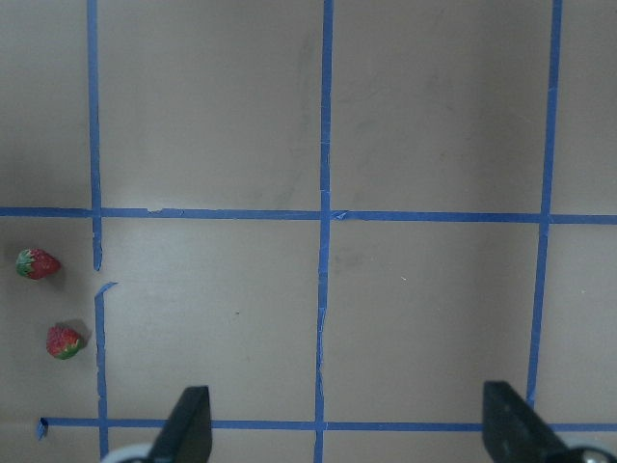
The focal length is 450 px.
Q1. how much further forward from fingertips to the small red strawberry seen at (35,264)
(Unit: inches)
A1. Around 11.6in.

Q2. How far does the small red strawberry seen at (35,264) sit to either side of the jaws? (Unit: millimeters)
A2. 296mm left.

